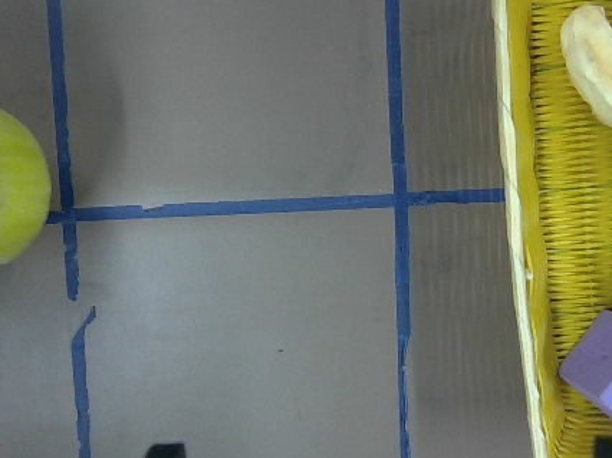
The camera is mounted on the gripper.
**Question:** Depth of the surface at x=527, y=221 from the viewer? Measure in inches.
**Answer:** about 17.0 in

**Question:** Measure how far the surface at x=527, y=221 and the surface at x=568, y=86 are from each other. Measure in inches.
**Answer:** about 4.3 in

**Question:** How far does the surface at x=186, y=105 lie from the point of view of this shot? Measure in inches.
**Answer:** about 19.0 in

